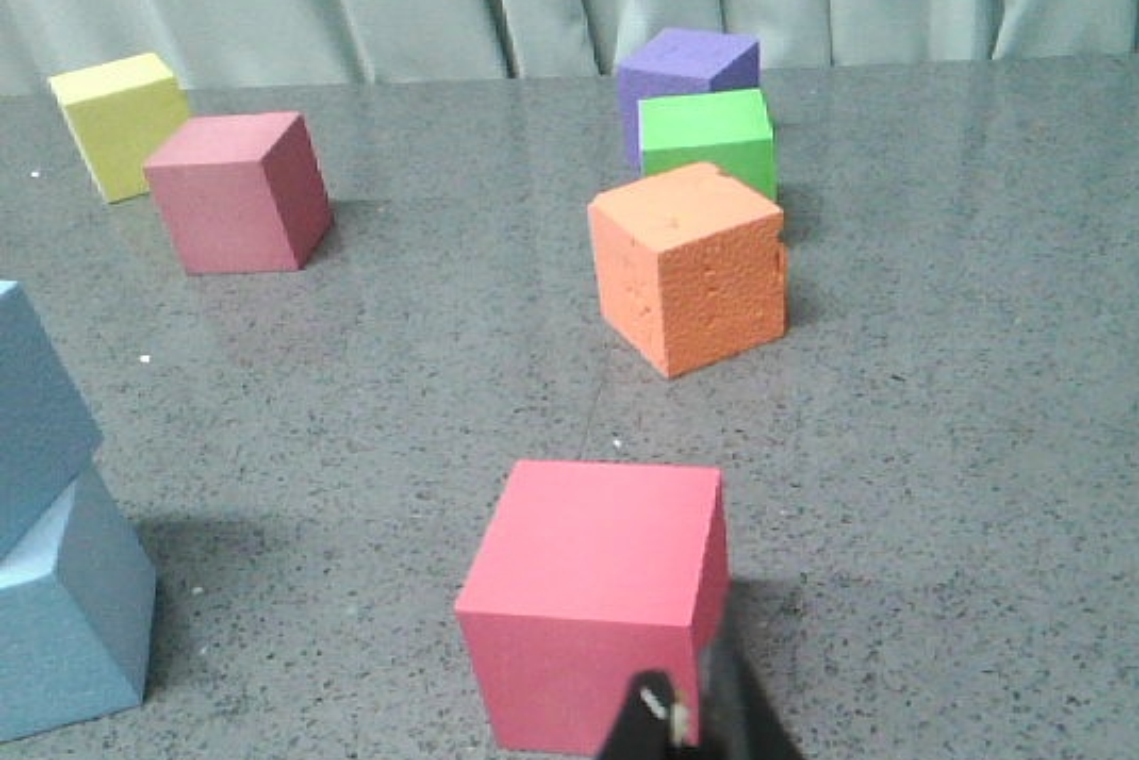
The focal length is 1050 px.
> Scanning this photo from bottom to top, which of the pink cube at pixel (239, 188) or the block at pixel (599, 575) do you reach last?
The pink cube
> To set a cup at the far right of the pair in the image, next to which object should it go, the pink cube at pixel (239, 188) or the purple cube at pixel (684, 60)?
The purple cube
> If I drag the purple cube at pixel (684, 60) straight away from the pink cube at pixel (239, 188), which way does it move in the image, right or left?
Right
